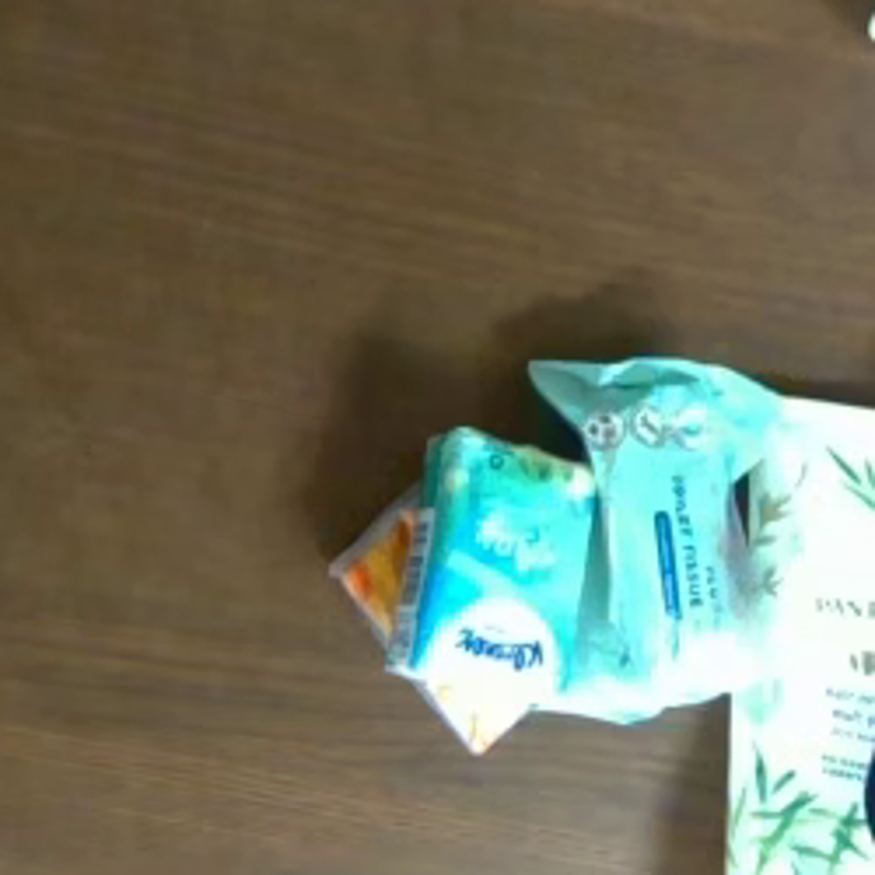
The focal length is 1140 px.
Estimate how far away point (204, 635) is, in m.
0.387
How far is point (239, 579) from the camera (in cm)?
38.9
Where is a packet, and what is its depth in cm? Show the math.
Position in the image: (670, 418)
Edges: (653, 358), (664, 705)
Apparent span = sqrt((664 - 653)^2 + (705 - 358)^2) = 347 px
Real span: about 10.8 cm
Depth = focal length * real span / apparent span = 1140 * 10.8 / 347 = 35.5 cm
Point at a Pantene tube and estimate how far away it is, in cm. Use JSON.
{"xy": [862, 474], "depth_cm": 37.3}
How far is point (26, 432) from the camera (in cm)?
39.2
